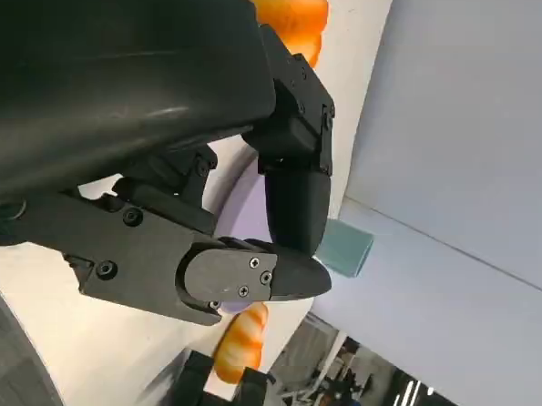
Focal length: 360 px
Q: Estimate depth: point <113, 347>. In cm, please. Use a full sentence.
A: The estimated depth of point <113, 347> from the camera is 25.3 centimetres.
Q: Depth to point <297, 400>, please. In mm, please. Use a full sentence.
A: The estimated depth of point <297, 400> from the camera is 2189 millimetres.
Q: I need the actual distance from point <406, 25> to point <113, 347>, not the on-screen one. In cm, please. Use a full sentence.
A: The distance of point <406, 25> from point <113, 347> is about 50.1 centimetres.
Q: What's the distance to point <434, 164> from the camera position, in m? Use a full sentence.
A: Along the camera's viewing axis, point <434, 164> is 0.537 metres out.
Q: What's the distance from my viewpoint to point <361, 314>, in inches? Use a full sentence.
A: Measured from the camera, point <361, 314> is 30.3 inches away.
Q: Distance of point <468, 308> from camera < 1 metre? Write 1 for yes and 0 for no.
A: 1
